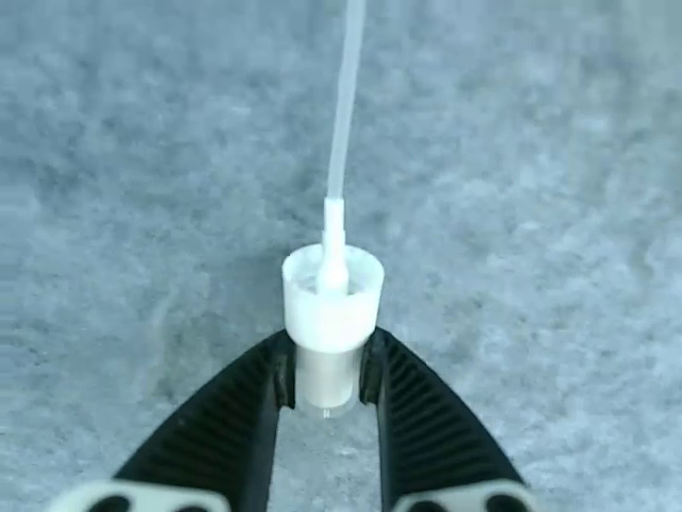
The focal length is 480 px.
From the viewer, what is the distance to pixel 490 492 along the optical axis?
0.248 feet

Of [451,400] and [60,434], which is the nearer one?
[451,400]

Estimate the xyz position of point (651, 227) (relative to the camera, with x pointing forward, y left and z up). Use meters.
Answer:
(0.115, -0.071, 0.007)

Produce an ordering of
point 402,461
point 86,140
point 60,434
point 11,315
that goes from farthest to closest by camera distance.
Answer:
point 60,434, point 11,315, point 86,140, point 402,461

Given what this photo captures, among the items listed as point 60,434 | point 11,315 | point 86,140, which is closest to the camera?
point 86,140

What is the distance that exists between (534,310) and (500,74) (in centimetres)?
6.2

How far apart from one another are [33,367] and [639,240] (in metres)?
0.17

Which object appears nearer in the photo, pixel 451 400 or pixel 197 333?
pixel 451 400

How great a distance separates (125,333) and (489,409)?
11.0 cm

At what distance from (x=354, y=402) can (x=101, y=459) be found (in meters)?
0.10

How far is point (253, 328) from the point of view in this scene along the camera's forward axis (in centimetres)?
13.6

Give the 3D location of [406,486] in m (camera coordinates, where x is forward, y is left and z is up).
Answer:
(0.079, -0.009, -0.038)

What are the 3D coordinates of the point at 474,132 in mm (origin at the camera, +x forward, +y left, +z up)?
(105, -27, 27)

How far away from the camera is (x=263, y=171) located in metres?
0.11

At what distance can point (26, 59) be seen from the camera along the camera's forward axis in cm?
10.2

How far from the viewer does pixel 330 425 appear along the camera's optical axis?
0.508ft

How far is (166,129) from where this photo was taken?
0.11 meters

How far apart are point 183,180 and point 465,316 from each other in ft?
0.26

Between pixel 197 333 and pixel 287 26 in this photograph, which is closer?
pixel 287 26

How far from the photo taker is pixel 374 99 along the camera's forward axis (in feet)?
0.34

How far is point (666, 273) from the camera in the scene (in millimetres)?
121

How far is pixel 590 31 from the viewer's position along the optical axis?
0.310 ft

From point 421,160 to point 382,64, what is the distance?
22 millimetres
